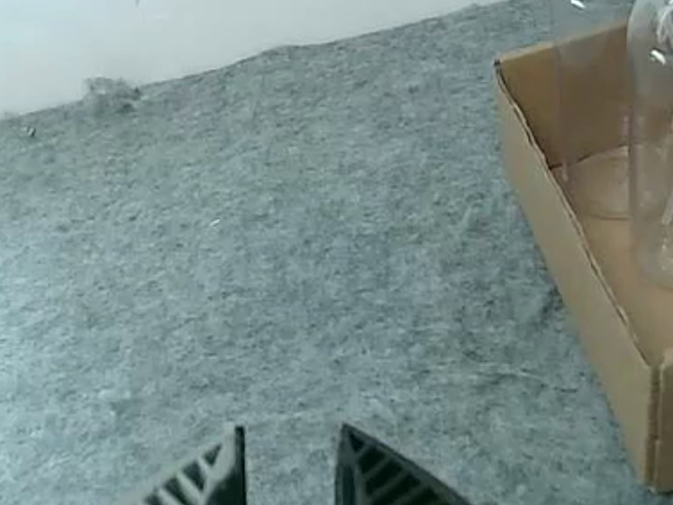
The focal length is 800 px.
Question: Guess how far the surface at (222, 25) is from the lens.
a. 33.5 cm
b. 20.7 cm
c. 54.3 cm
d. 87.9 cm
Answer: c. 54.3 cm

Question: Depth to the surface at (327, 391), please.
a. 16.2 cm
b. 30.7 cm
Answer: b. 30.7 cm

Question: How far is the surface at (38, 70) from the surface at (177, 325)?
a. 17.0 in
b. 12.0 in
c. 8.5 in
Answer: b. 12.0 in

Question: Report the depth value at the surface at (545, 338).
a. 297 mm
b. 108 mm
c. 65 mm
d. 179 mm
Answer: a. 297 mm

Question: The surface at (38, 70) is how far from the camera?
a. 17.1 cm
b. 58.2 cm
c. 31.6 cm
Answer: b. 58.2 cm

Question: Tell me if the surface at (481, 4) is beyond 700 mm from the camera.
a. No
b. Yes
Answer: a. No

